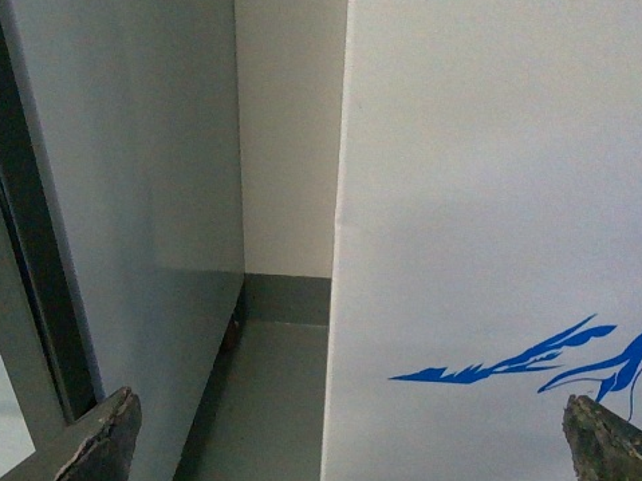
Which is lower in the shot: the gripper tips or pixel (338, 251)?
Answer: the gripper tips
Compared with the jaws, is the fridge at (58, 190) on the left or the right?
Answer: left
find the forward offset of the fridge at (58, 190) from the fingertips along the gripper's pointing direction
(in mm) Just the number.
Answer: 239
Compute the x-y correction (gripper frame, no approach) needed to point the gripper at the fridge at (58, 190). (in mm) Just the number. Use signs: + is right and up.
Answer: [-159, -37]
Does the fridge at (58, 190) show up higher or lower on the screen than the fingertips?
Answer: higher
